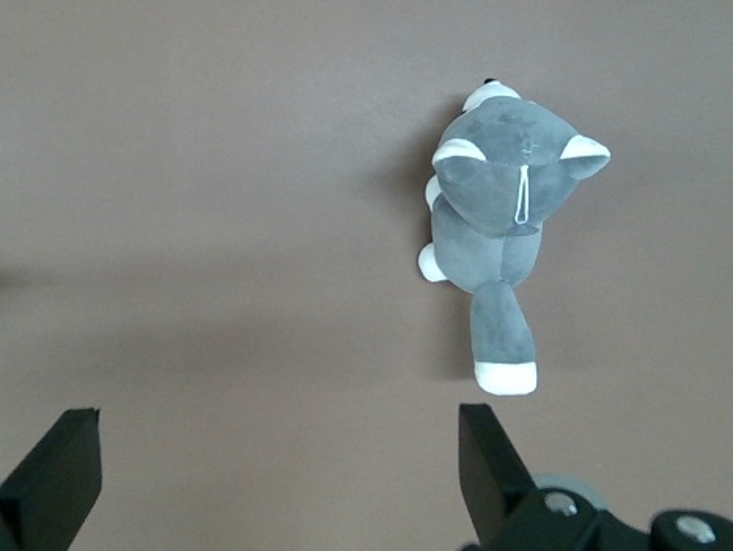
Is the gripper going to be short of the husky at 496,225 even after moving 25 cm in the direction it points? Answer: Yes.
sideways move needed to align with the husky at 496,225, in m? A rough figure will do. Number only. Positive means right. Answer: +0.16
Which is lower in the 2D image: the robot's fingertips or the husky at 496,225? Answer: The robot's fingertips.
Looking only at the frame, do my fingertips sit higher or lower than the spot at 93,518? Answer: Higher.
